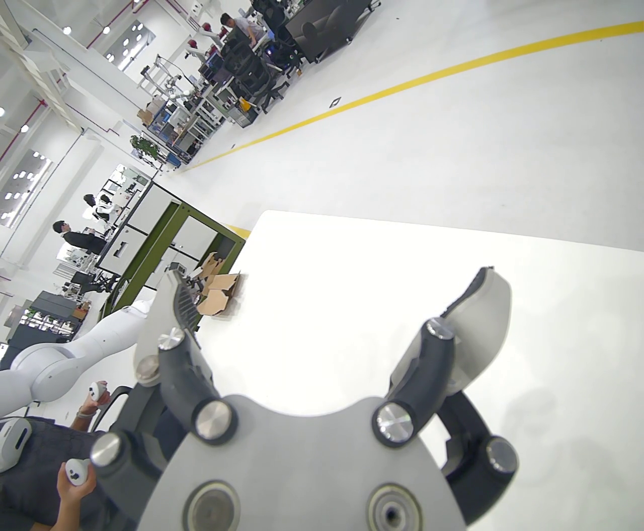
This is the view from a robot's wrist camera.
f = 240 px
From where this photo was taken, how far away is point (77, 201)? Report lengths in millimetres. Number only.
4719
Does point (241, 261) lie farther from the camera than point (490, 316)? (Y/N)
Y
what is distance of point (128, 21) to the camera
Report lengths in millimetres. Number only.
4819
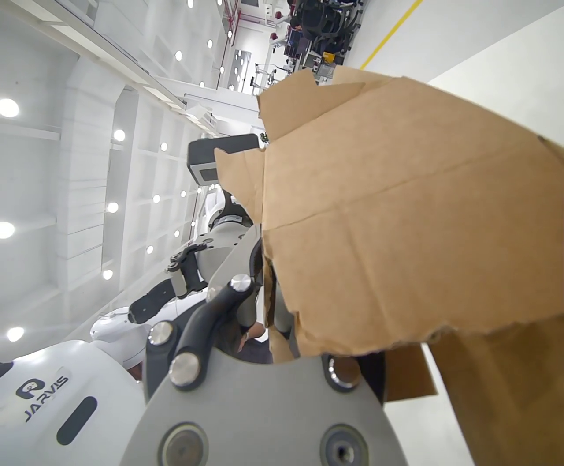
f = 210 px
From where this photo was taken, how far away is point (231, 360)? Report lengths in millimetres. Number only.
60
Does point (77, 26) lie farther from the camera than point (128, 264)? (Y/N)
N
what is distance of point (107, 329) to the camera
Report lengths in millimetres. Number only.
456
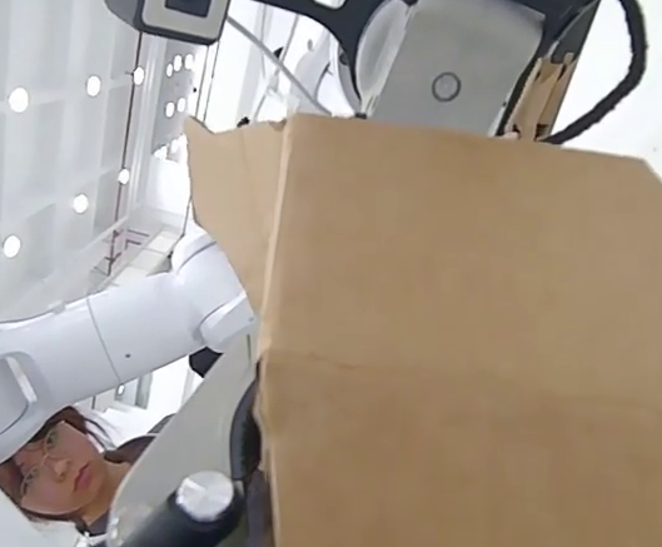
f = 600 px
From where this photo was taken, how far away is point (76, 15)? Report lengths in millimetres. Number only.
6193
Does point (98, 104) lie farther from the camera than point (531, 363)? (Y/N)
Y
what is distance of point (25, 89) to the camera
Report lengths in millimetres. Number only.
5699
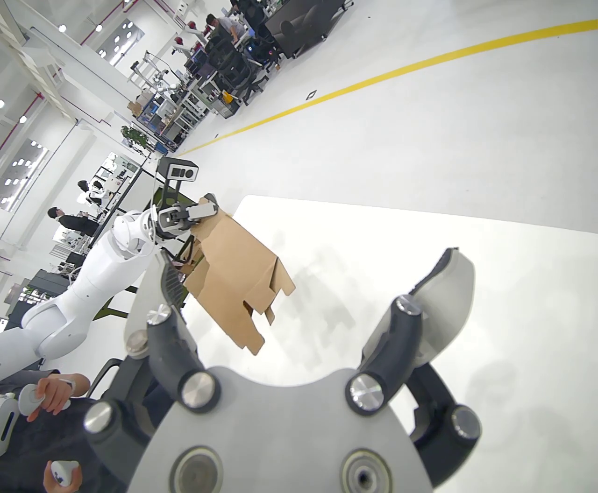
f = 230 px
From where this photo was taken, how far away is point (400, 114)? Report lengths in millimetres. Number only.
1450
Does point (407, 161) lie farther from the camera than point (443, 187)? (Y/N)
Y
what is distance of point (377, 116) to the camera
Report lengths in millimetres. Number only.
1592
